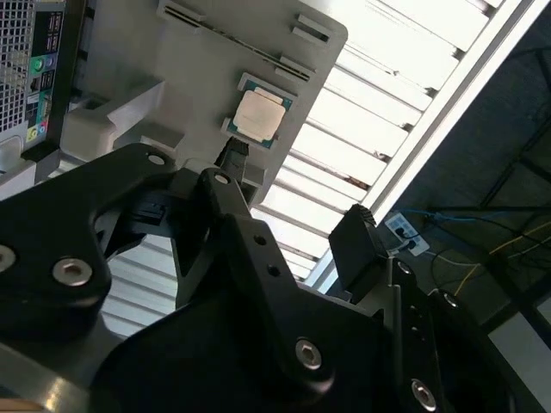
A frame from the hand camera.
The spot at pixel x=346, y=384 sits 7.0 centimeters from the camera.
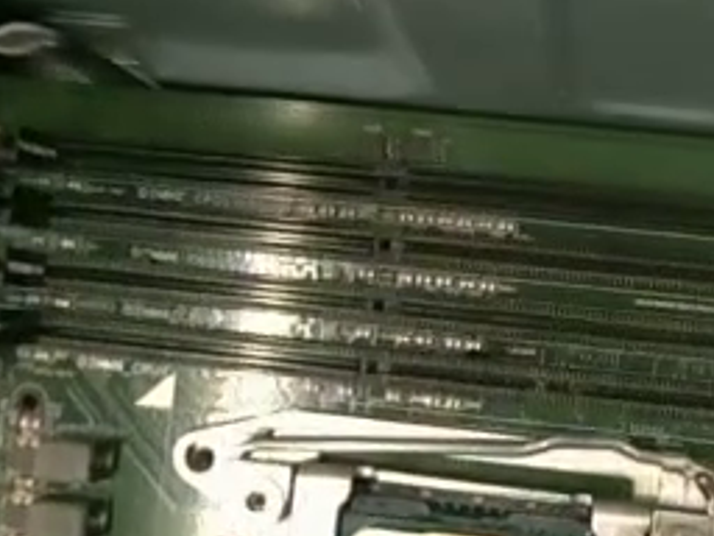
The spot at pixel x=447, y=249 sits 18.8 centimeters from the camera.
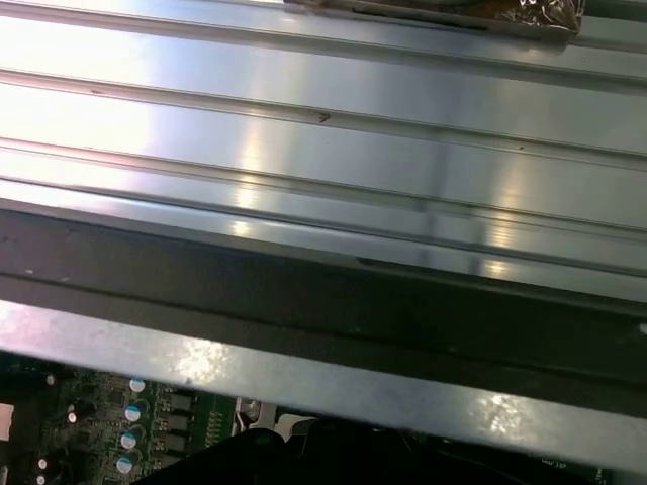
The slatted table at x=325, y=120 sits 22.8 centimeters from the camera.
